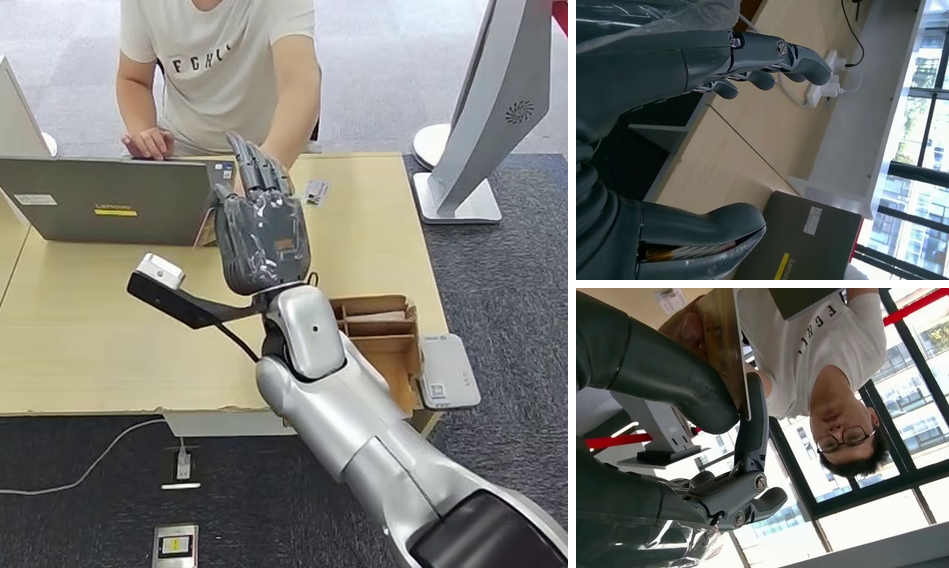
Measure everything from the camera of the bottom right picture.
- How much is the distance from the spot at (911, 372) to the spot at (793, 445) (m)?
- 1.85 metres
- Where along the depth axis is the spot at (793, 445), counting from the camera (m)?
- Roughly 3.87 metres from the viewpoint.
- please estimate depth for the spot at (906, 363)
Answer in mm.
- It's 3491 millimetres away.
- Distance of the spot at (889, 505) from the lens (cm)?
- It's roughly 367 centimetres from the lens.
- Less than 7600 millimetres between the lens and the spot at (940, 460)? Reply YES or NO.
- YES.
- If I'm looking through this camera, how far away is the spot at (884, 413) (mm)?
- I'd estimate 3537 millimetres.
